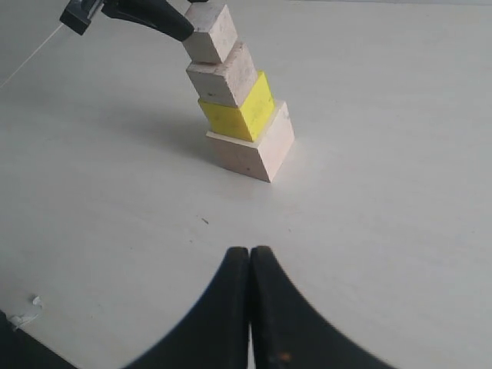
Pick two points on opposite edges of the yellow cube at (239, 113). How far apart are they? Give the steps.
Real size ≈ 8.3 cm
Opposite edges: (212, 127), (272, 98)
Size in pixels = √((272 − 212)² + (127 − 98)²) = 67 px
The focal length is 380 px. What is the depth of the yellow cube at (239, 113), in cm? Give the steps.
Distance from the camera = focal length × real size ÷ size in pixels = 380 × 8.3 ÷ 67 = 47.1 cm
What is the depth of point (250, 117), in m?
0.438
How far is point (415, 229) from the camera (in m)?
0.433
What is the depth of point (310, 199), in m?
0.491
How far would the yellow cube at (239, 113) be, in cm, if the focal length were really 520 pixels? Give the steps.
Distance from the camera = focal length × real size ÷ size in pixels = 520 × 8.3 ÷ 67 = 64.4 cm
